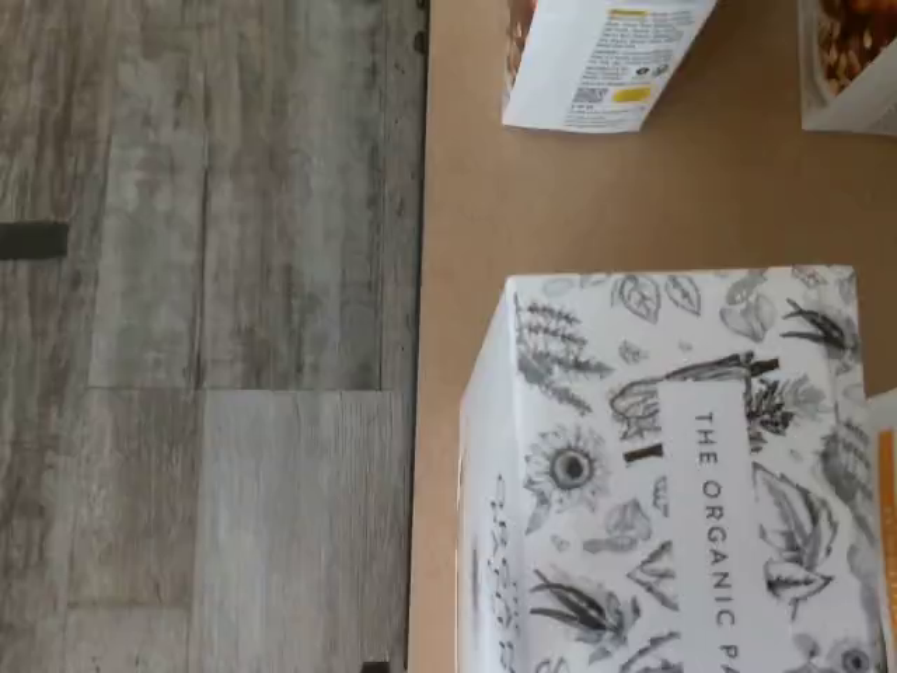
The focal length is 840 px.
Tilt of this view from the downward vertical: 13°
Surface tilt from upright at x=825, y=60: 2°
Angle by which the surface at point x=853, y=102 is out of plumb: 1°
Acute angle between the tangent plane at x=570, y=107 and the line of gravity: 1°
